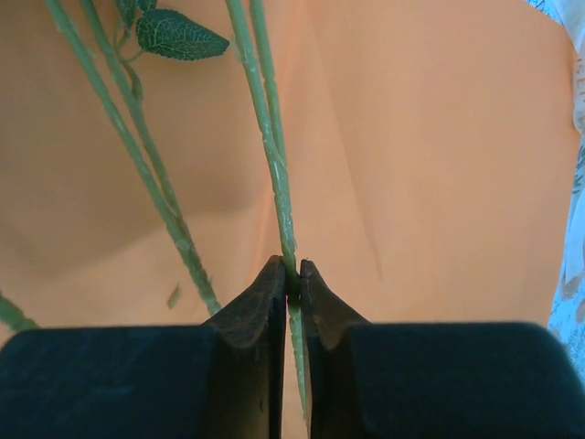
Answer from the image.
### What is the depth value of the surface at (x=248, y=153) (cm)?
17.8 cm

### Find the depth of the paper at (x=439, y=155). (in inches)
9.3 in

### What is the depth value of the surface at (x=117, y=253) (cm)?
15.8 cm

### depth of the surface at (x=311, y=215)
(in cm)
19.8 cm

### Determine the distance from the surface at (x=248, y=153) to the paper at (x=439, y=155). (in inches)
5.3 in

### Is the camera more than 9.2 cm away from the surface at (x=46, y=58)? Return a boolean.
true

